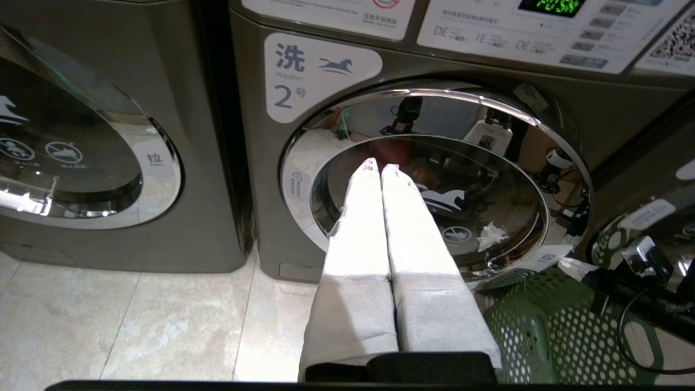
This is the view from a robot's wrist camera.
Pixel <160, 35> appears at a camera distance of 0.474 meters.
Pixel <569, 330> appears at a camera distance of 1.066 meters.
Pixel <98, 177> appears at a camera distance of 0.731 meters.
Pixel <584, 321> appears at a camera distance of 1.011 meters.
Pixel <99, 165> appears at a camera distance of 0.699 meters.
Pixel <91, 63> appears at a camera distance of 0.503 meters.
